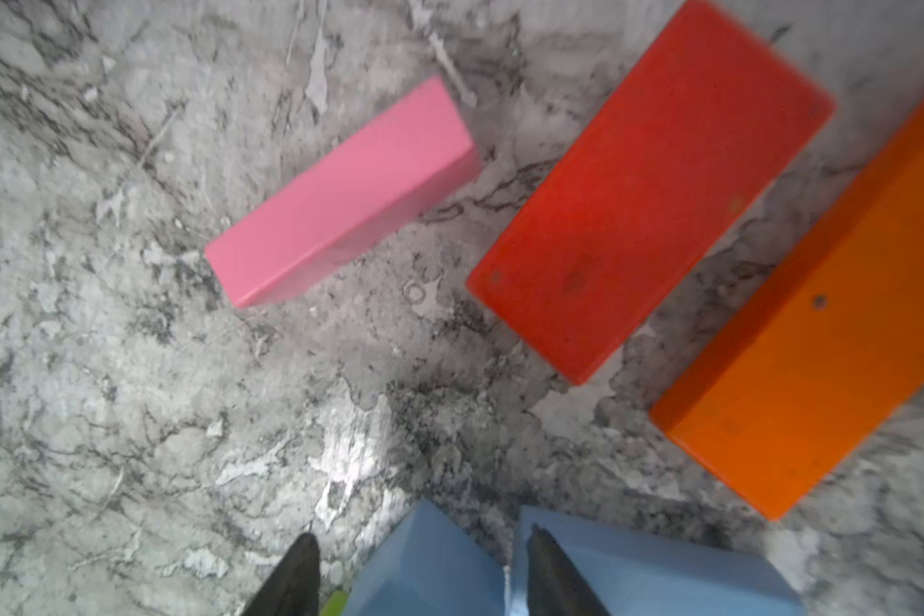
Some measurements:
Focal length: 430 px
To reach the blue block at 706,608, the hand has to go right.
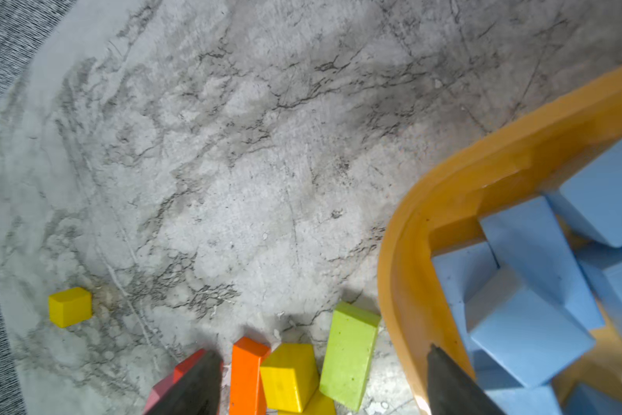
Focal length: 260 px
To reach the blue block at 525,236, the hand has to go right.
